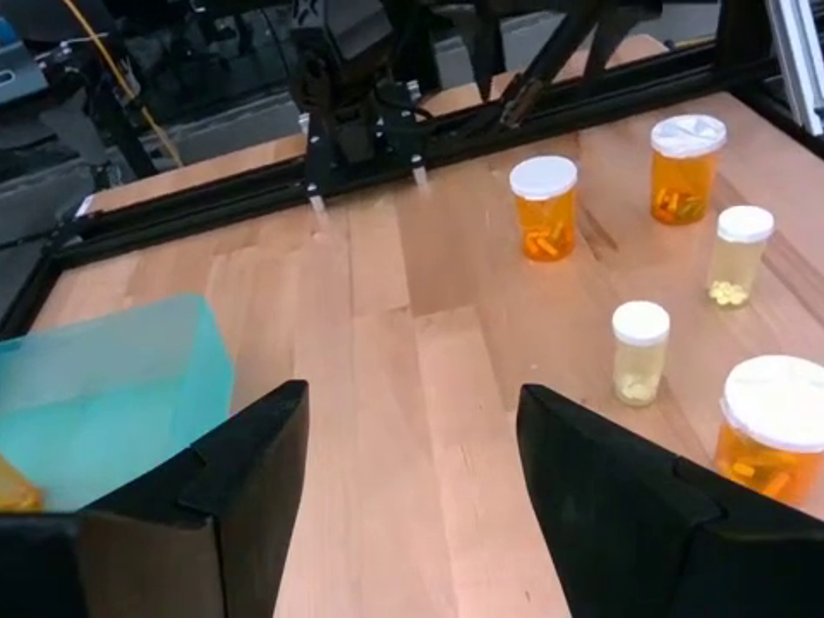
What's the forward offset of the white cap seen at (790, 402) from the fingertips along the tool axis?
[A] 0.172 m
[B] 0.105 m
[B]
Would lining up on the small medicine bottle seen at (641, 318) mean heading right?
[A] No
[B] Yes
[B]
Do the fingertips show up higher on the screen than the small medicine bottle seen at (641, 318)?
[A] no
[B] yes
[A]
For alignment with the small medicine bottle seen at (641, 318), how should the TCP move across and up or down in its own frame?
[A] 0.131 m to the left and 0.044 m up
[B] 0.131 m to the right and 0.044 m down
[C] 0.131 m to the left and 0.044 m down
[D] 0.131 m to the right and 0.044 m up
[B]
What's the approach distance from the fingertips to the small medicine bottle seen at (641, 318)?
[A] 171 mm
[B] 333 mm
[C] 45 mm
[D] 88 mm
[A]
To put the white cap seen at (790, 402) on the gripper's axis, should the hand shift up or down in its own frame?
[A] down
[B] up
[A]
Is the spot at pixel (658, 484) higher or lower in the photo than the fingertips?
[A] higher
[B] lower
[B]
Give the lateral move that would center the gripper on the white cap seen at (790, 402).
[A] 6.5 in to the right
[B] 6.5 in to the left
[A]
